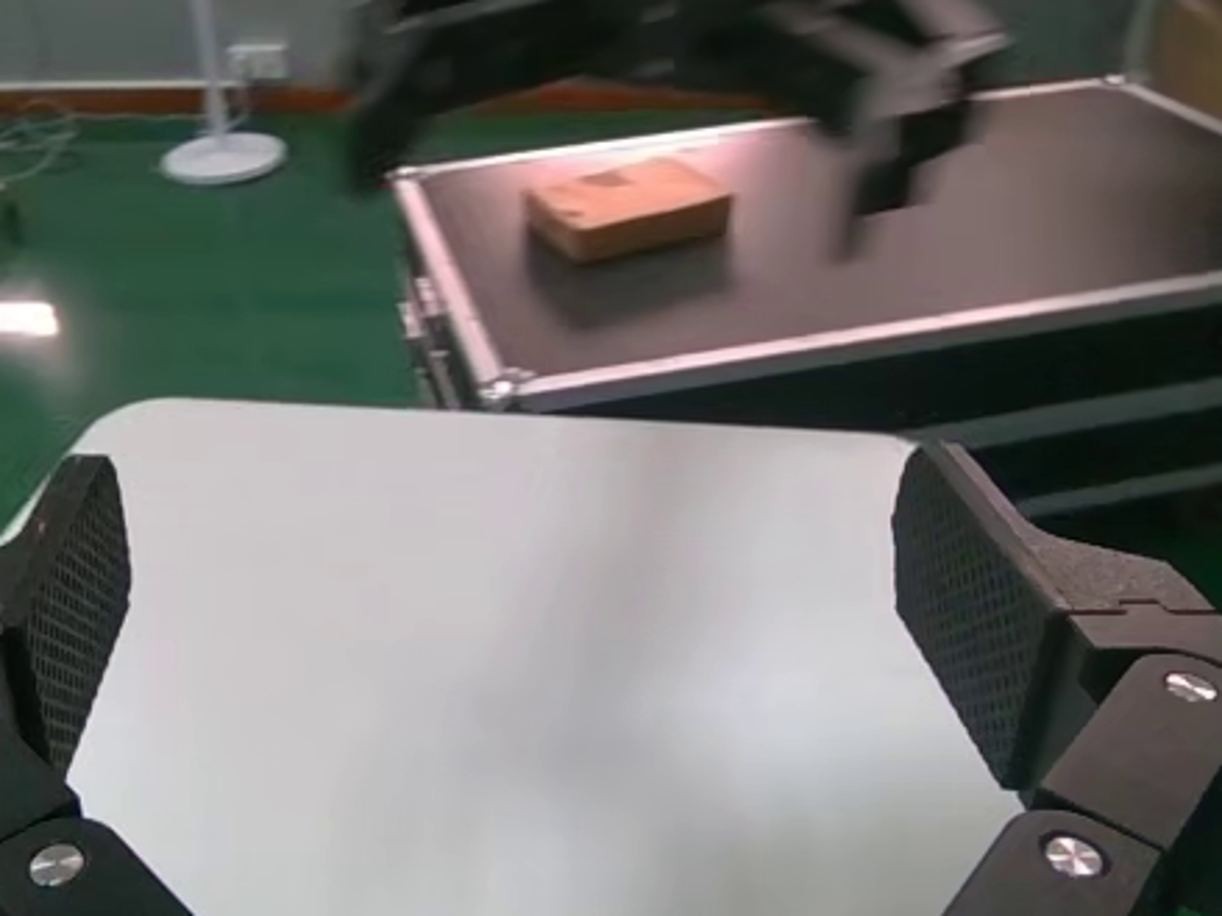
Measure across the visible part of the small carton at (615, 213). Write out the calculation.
True size ≈ 26.0 cm
Endpoints: (535, 232), (724, 188)
Size in pixels = √((724 - 535)² + (232 - 188)²) = 194 px
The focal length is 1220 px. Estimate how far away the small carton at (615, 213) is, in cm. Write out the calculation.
Depth = focal length × true size / size in pixels = 1220 × 26.0 / 194 = 163.5 cm
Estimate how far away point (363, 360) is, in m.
2.320
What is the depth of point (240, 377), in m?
2.260
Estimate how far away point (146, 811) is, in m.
0.574
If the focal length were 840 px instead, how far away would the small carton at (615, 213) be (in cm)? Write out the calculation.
Depth = focal length × true size / size in pixels = 840 × 26.0 / 194 = 112.6 cm
